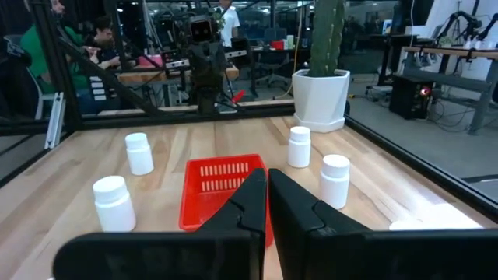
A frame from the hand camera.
How would you describe where the bottle at 113,199 is, relative to the fingers, on all three gripper axes?
Left by 17.2 centimetres, down by 11.9 centimetres and forward by 16.2 centimetres.

Am I, at my fingertips, closer than 13 centimetres to the cap at 334,167?
No.

How much lateral travel brings the tool tip in line with the basket at 215,174?
Left by 6.2 centimetres.

Find the distance between the basket at 215,174 and the camera.
Approx. 39.9 centimetres.

